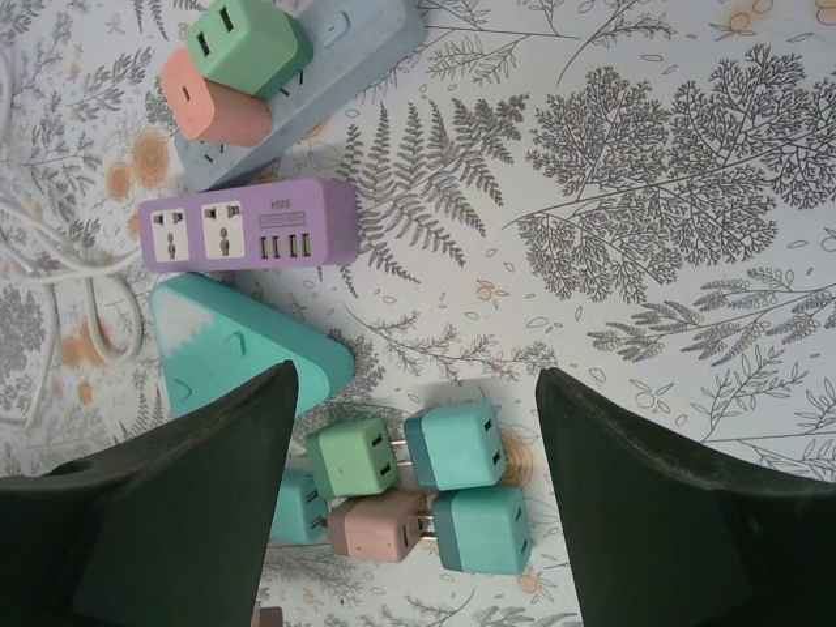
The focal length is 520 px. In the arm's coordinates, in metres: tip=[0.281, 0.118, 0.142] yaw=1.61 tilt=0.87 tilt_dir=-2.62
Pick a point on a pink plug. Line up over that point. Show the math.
Pink plug: at (213, 111)
Going straight down, the gripper lands at: (540, 321)
Gap right in the picture ≈ -0.145 m
Gap up in the picture ≈ 0.104 m
Picture right, in the arm's axes = (cos(yaw), sin(yaw)) = (cos(1.61), sin(1.61)) = (-0.039, 0.999)
Picture up, in the arm's axes = (-sin(yaw), cos(yaw)) = (-0.999, -0.039)
Move = gap right × picture right + gap up × picture up = -0.145 × (-0.039, 0.999) + 0.104 × (-0.999, -0.039) = (-0.098, -0.149) m
Goal = tip + move = (0.281, 0.118) + (-0.098, -0.149) = (0.183, -0.031) m
Length of the move = √((-0.098)² + (-0.149)²) = 0.178 m
Lined up before moving (within 0.02 m)? 0.178 ≥ 0.02, so no
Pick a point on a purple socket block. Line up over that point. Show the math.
Purple socket block: at (289, 222)
Going straight down, the gripper lands at: (540, 321)
Gap right in the picture ≈ -0.135 m
Gap up in the picture ≈ 0.050 m
Picture right, in the arm's axes = (cos(yaw), sin(yaw)) = (cos(1.61), sin(1.61)) = (-0.039, 0.999)
Picture up, in the arm's axes = (-sin(yaw), cos(yaw)) = (-0.999, -0.039)
Move = gap right × picture right + gap up × picture up = -0.135 × (-0.039, 0.999) + 0.050 × (-0.999, -0.039) = (-0.045, -0.137) m
Goal = tip + move = (0.281, 0.118) + (-0.045, -0.137) = (0.236, -0.019) m
Length of the move = √((-0.045)² + (-0.137)²) = 0.144 m
Lined up before moving (within 0.02 m)? 0.144 ≥ 0.02, so no
